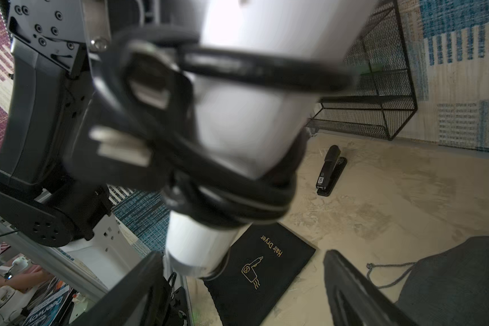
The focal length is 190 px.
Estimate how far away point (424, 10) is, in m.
0.40
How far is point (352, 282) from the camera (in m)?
0.07
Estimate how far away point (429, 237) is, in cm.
36.1
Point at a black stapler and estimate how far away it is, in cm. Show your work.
Position in the image: (335, 161)
Edge pixels: (318, 194), (340, 150)
Size in pixels = √((340 − 318)² + (194 − 150)²) = 49 px
Physical size ≈ 15.0 cm
Depth = focal length × physical size ÷ size in pixels = 190 × 15.0 ÷ 49 = 58.2 cm
